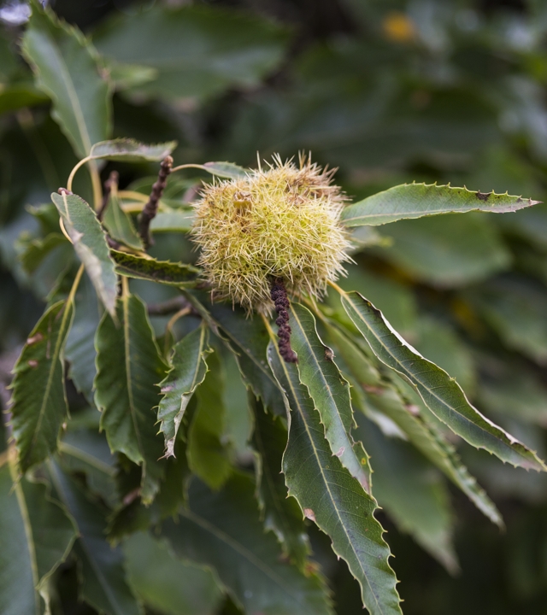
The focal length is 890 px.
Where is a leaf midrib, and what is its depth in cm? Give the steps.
Position in the image: (432, 392)
Endpoints: (348, 301), (527, 460)
Apparent size = √((527 − 348)² + (460 − 301)²) = 239 px
Actual size ≈ 8.8 cm
Depth = focal length × actual size ÷ apparent size = 890 × 8.8 ÷ 239 = 32.8 cm
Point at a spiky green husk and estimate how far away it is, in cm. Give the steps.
Position in the image: (271, 232)
Endpoints: (199, 263), (343, 203)
Apparent size = √((343 − 199)² + (263 − 203)²) = 156 px
Actual size ≈ 6.0 cm
Depth = focal length × actual size ÷ apparent size = 890 × 6.0 ÷ 156 = 34.2 cm
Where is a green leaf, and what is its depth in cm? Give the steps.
Position in the image: (131, 389)
Endpoints: (120, 298), (144, 501)
Apparent size = √((144 − 120)² + (501 − 298)²) = 204 px
Actual size ≈ 8.5 cm
Depth = focal length × actual size ÷ apparent size = 890 × 8.5 ÷ 204 = 37.1 cm
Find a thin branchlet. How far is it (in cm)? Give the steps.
Position in the image: (154, 201)
Endpoints: (144, 244), (168, 156)
Apparent size = √((168 − 144)² + (244 − 156)²) = 91 px
Actual size ≈ 3.8 cm
Depth = focal length × actual size ÷ apparent size = 890 × 3.8 ÷ 91 = 37.2 cm
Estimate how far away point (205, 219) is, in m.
0.349
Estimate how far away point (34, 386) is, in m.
0.372
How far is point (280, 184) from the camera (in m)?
0.347
